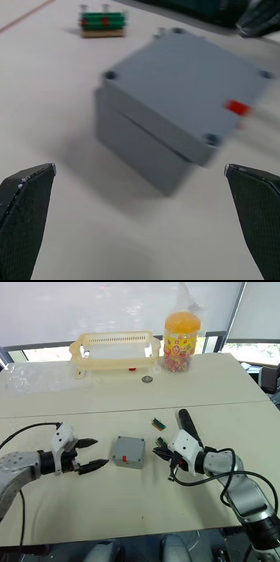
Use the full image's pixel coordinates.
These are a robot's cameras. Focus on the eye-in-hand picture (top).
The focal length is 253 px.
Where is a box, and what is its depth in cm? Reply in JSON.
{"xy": [180, 127], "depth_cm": 12.2}
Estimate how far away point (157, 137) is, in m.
0.137
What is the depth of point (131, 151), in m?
0.163
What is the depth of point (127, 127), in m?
0.151
